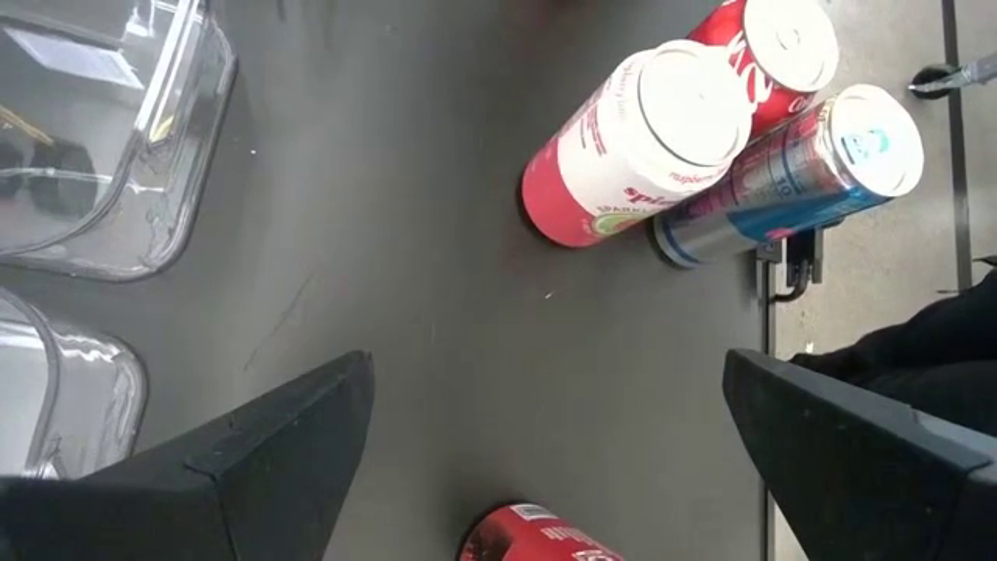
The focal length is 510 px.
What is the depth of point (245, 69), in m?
0.262
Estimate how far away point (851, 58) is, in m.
1.664
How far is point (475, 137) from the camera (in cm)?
29.9
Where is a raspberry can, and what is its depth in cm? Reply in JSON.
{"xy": [651, 139], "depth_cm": 20.1}
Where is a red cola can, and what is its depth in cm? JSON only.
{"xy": [776, 38], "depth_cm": 21.9}
